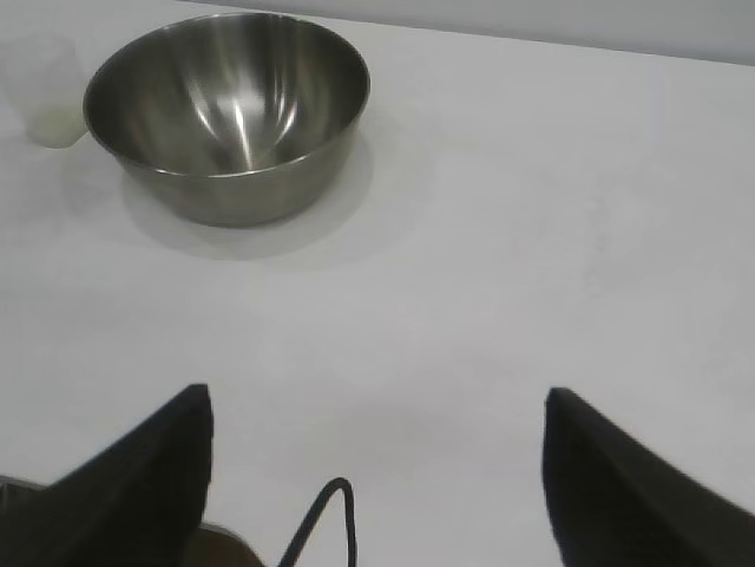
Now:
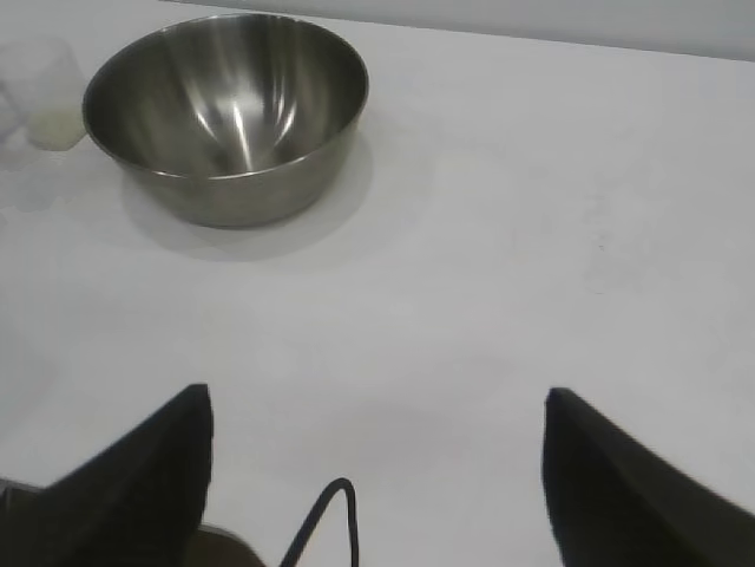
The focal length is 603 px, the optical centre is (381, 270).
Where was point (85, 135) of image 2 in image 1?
[86, 132]
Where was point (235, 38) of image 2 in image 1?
[236, 37]
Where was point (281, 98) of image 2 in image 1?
[282, 97]
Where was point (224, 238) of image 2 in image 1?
[224, 236]
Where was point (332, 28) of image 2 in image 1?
[333, 28]
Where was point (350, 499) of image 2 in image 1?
[348, 498]
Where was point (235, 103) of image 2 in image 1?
[236, 102]
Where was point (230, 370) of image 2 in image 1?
[229, 368]
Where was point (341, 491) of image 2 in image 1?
[339, 491]
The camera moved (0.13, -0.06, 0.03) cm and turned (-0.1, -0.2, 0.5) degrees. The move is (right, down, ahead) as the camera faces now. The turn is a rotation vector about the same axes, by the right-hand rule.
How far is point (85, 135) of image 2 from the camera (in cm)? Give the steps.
Match in image 1: (86, 132)
Lens distortion: small
Corrected for the turn = (86, 132) rotated by (0.1, 0.2, -0.5) degrees = (87, 134)
Parallax in x = 87 - 85 = 2 px, too small to triangulate
Depth by eye ~ 55.0 cm
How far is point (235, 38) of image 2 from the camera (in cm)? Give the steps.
Match in image 1: (236, 37)
Lens distortion: small
Corrected for the turn = (236, 37) rotated by (0.1, 0.2, -0.5) degrees = (236, 37)
Parallax in x = 236 - 235 = 1 px, too small to triangulate
Depth by eye ~ 51.9 cm
